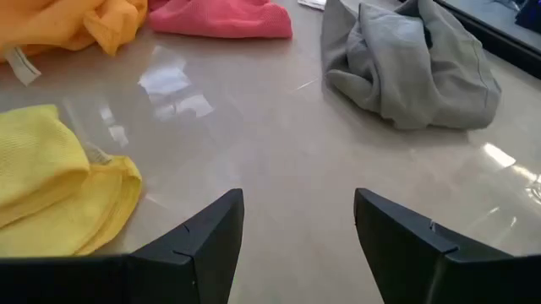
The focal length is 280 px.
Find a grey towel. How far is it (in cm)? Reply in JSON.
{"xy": [415, 68], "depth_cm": 22.8}
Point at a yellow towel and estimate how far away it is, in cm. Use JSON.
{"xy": [51, 176], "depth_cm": 16.8}
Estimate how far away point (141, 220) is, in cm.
18.6
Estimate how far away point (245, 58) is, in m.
0.295
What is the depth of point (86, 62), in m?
0.275
